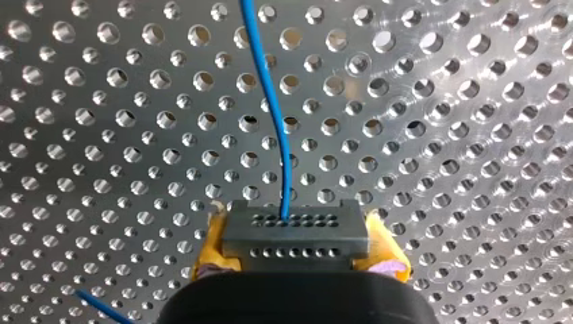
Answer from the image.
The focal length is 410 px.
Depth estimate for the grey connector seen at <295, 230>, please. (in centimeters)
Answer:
11.8
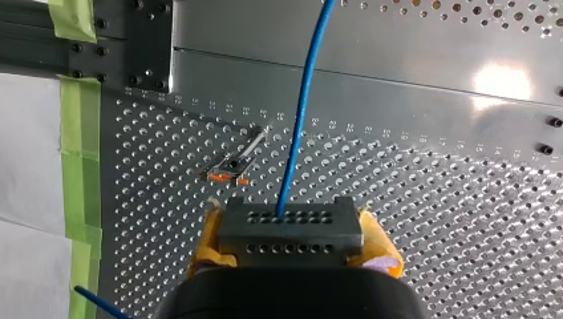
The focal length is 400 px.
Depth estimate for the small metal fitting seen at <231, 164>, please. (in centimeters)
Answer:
34.8
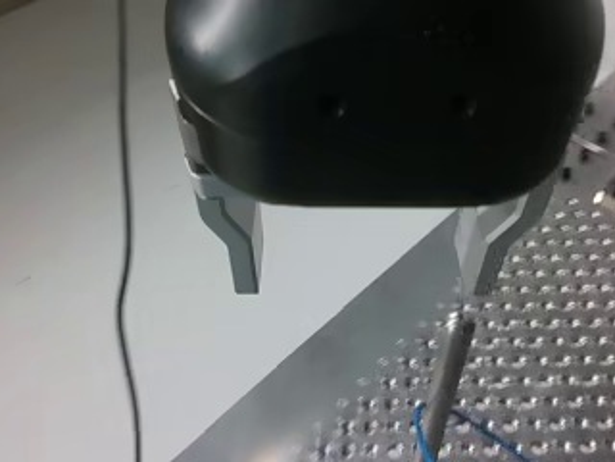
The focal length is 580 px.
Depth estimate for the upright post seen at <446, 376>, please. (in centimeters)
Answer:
24.1
